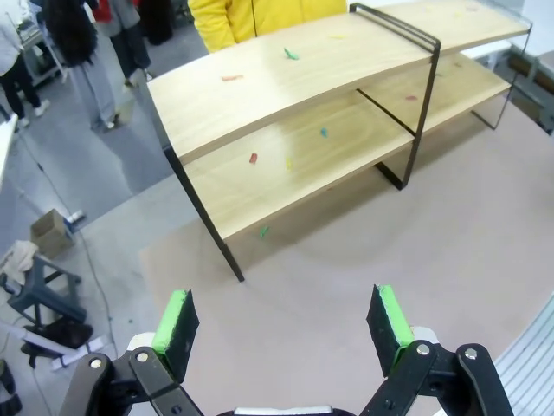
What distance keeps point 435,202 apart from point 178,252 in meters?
0.577

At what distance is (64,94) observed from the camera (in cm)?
320.3

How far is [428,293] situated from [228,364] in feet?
1.294

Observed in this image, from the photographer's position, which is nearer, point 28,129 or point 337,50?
point 337,50

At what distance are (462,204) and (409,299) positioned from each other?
26.5 centimetres

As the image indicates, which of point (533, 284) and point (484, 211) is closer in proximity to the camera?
point (533, 284)

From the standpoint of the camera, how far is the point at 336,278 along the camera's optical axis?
1.908ft

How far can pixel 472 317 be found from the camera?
495 millimetres

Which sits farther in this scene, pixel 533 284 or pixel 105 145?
pixel 105 145

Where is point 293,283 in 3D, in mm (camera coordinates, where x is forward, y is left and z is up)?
(586, -32, -135)

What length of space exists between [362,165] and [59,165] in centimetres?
284.4

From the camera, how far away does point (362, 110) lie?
598 millimetres

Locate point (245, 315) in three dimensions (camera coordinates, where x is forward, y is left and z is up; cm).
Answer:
(56.4, 5.9, -19.1)

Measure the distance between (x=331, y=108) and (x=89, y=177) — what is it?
7.421 feet

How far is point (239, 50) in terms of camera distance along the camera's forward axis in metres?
0.436

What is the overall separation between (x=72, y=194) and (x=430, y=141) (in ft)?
8.015

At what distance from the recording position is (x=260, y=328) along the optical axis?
1.795 feet

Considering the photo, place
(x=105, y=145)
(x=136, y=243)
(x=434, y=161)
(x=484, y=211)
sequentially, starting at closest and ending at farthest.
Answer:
(x=484, y=211) → (x=434, y=161) → (x=136, y=243) → (x=105, y=145)

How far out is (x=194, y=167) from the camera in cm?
56.3

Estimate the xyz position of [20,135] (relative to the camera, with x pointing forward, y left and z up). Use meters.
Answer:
(2.901, 3.212, 0.963)

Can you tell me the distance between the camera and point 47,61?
3853 millimetres

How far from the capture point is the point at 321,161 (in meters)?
0.534

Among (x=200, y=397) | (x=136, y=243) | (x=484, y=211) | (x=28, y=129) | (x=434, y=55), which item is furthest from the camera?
(x=28, y=129)
